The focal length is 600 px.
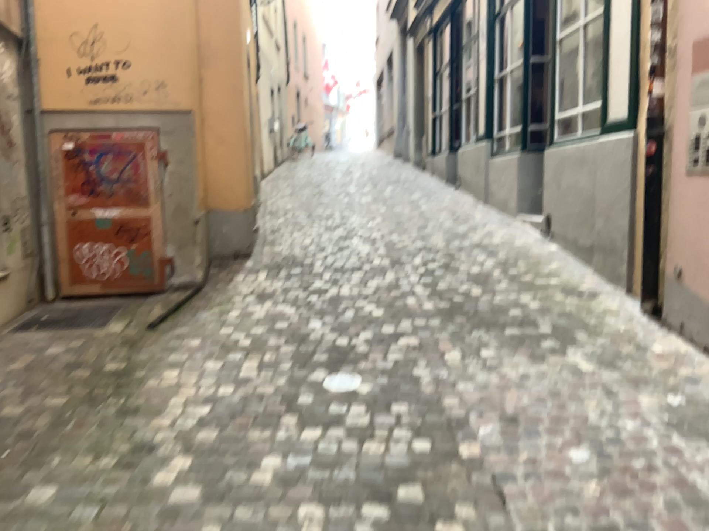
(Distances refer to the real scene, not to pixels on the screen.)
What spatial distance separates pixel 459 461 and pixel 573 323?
1.83 metres

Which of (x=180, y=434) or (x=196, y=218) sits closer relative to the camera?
(x=180, y=434)

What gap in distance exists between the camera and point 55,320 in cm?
402

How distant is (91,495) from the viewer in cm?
215

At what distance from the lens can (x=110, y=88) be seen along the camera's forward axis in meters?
4.60

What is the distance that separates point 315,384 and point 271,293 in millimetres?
1626

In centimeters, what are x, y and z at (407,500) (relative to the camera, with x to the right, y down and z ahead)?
(21, 85, 215)

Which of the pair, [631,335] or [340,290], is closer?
[631,335]

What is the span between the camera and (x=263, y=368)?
10.6ft

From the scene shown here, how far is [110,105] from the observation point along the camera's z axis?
462cm

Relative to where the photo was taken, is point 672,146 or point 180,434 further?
point 672,146

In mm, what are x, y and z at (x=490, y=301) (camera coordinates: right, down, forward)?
(1025, 259, 4328)

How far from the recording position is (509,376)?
3.15 m

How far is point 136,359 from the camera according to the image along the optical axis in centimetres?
332

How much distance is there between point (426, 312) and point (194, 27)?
9.21ft

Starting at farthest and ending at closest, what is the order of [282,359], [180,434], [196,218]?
[196,218]
[282,359]
[180,434]

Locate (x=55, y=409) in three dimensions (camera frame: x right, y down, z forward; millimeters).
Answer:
(-1352, 663, 2756)

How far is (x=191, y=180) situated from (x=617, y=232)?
3.28m

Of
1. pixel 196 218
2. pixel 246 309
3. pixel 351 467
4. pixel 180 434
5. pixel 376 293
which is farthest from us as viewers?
pixel 196 218

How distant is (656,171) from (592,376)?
4.93 feet

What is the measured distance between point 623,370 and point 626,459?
91cm

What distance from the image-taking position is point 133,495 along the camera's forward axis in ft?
7.05

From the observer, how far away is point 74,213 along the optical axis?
184 inches
